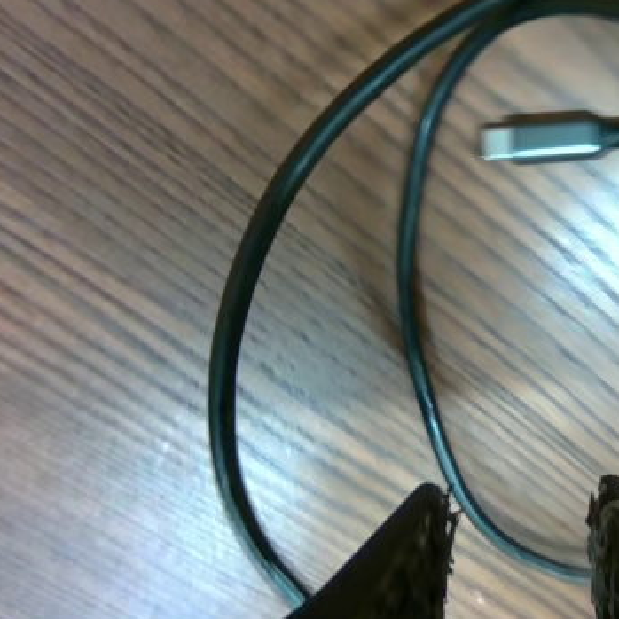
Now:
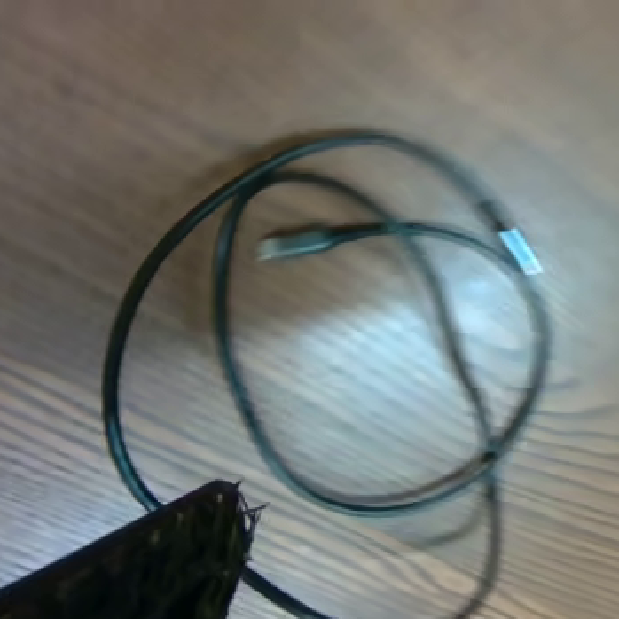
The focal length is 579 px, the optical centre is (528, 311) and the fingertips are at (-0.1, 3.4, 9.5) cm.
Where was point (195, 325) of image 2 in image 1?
[367, 254]
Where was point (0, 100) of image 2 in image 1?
out of view
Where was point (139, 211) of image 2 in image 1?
[303, 52]
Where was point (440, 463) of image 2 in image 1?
out of view
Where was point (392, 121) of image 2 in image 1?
out of view
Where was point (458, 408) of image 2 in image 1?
out of view
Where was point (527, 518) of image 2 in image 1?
out of view
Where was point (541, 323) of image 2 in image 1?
out of view
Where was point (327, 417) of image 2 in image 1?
[539, 424]
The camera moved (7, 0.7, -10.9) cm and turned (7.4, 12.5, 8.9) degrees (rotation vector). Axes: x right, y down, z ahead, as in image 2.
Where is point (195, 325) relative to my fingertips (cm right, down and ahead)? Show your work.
Same point in image 1: (367, 254)
Lens distortion: small
Corrected for the turn = (367, 254) rotated by (-7.4, -12.5, -8.9) degrees = (219, 366)
Parallax in y = 366 - 325 = 41 px
Pixels from centre = 366 - 311 = 55 px
Depth = (focal length * move down - pixels from centre * move ahead) / parallax = (579 * 0.7 - 55 * (-10.9)) / 41 = (405.3 - (-599.5)) / 41 = 1004.8 / 41 = 24.5 cm
Right of the camera: about -14.3 cm
Down from the camera: about 0.6 cm
Offset = (right, down, depth) - fingertips = (-14.3, 0.6, 24.5) - (-0.1, 3.4, 9.5) = (-14.2, -2.8, 15.0) cm
Would the fingertips close on that exact spot? no
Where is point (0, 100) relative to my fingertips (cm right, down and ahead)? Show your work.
Same point in image 1: out of view, so can't triangulate
Depth by eye: about 21.5 cm
Right of the camera: about -19.9 cm
Down from the camera: about -7.9 cm
Offset = (right, down, depth) - fingertips = (-19.9, -7.9, 21.5) - (-0.1, 3.4, 9.5) = (-19.8, -11.3, 12.0) cm
Would the fingertips close on that exact spot? no
